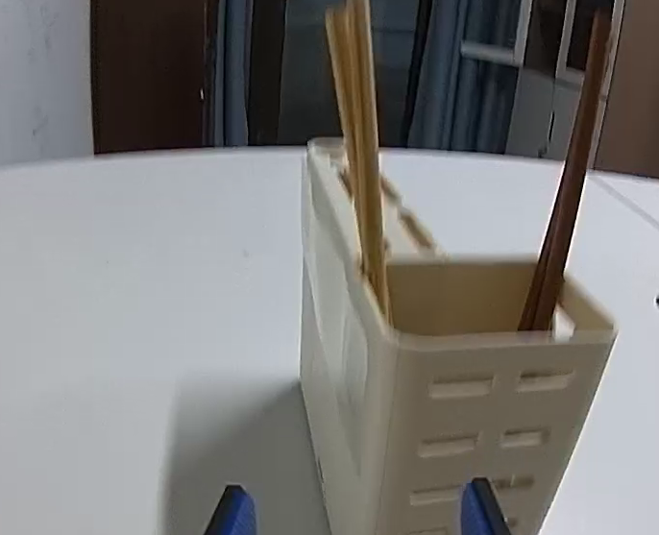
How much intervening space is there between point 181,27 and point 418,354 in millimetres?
2092

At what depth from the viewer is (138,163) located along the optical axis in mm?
830

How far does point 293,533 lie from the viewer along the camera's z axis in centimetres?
28.1

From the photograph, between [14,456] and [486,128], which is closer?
[14,456]

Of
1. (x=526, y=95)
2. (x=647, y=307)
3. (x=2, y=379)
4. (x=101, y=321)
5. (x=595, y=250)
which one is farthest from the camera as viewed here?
(x=526, y=95)

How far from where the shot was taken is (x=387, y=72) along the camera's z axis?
125.44 inches

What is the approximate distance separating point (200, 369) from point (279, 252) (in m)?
0.196

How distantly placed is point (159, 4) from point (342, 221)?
2029 millimetres

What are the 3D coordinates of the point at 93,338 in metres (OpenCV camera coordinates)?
(-0.184, 0.050, 0.432)

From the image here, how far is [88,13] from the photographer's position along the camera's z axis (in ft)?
6.109

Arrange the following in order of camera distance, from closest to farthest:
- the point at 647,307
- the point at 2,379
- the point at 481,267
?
1. the point at 481,267
2. the point at 2,379
3. the point at 647,307

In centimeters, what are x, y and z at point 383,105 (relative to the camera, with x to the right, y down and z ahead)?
(29.6, -92.8, 326.2)

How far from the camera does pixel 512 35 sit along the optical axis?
9.113 ft

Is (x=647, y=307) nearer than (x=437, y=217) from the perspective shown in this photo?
Yes

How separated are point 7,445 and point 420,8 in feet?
10.344

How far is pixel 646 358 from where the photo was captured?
445 mm

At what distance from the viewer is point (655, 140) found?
2.152 meters

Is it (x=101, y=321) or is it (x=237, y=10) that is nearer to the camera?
(x=101, y=321)

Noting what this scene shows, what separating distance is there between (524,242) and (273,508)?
44.0cm

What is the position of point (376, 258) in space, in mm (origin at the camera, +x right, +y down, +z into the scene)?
(14, -3, 176)

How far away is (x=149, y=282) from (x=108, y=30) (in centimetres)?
179.2

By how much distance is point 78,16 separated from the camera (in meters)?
1.761

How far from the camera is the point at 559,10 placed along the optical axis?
238.1cm
